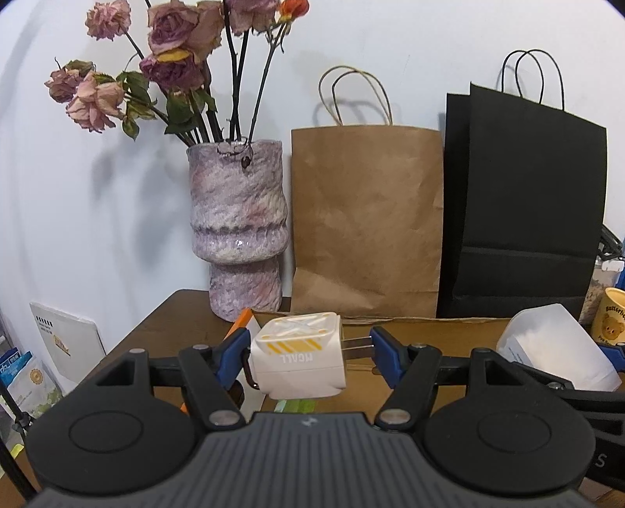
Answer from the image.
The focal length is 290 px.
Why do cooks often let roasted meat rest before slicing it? Resting helps the meat keep more of its juices when it is cut.
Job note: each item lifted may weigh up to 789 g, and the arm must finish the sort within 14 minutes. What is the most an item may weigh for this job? 789 g
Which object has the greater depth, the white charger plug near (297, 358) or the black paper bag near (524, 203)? The black paper bag
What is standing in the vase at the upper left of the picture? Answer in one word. Flowers
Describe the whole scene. A black gripper with blue fingertips holds a white object with metal prongs above a cardboard box. Behind it, a mottled vase of dried-looking flowers stands beside two paper bags, one brown and one black, against a white wall. A few other items sit around the edges, including a yellow cup on the right.
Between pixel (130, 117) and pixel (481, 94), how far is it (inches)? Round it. Approximately 16in
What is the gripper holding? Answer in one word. Plug
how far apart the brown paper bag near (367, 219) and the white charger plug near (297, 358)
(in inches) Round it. Approximately 11in
